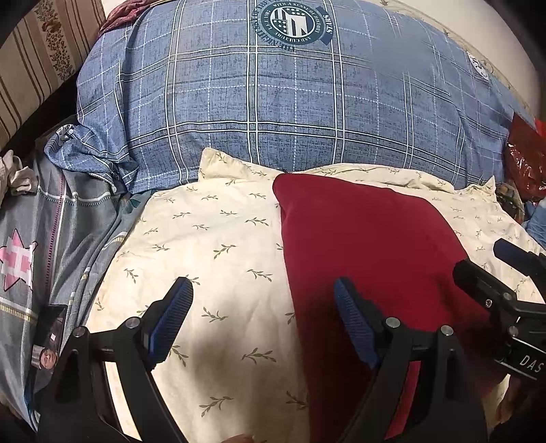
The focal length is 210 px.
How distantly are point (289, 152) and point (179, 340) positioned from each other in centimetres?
31.6

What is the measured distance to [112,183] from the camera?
305 mm

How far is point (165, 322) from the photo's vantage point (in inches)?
2.93

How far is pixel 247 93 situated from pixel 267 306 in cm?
32.3

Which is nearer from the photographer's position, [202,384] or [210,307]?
[202,384]

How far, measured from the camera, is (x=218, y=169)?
0.326 m

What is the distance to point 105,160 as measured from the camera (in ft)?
1.010

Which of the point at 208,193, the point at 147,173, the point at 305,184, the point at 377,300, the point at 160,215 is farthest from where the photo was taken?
the point at 147,173

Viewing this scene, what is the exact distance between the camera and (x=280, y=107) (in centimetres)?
31.3

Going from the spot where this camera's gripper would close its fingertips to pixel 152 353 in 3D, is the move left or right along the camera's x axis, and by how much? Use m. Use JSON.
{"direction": "left", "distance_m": 0.041}

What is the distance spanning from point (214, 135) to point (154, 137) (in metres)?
0.118

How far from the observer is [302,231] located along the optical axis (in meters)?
0.160

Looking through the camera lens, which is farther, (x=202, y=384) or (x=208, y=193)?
(x=208, y=193)

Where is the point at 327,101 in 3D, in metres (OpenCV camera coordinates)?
(0.111, -0.211, 0.308)

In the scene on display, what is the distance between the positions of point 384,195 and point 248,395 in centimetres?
21.7

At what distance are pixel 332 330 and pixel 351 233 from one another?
0.076 meters

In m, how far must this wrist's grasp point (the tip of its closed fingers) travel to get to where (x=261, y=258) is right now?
0.072

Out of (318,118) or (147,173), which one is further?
(147,173)

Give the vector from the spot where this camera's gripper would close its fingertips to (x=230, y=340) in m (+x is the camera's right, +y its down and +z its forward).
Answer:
(-0.025, 0.054, 0.010)

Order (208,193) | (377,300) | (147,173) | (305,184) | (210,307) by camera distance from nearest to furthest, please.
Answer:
(377,300) → (210,307) → (305,184) → (208,193) → (147,173)

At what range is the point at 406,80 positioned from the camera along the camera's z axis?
0.888ft

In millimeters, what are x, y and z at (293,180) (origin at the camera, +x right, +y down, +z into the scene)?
(30, -44, 210)

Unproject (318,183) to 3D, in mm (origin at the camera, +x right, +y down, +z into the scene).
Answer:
(55, -40, 202)

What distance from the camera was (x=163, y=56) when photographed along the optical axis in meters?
0.276

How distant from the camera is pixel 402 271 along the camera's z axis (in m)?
0.124

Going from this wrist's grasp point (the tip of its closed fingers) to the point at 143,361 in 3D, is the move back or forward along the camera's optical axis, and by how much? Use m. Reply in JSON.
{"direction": "back", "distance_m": 0.080}

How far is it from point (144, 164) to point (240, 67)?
0.845 feet
